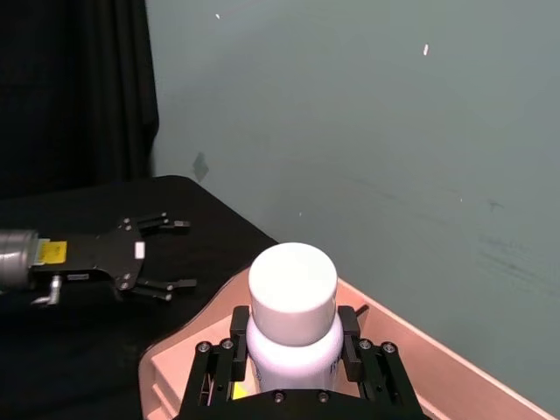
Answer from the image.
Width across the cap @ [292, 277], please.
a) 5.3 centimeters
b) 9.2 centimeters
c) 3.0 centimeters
c) 3.0 centimeters
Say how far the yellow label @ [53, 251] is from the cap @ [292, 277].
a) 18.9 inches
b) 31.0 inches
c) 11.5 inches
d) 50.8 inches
c) 11.5 inches
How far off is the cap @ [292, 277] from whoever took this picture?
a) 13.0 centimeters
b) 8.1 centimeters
a) 13.0 centimeters
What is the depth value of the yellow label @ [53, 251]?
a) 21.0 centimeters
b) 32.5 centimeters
b) 32.5 centimeters
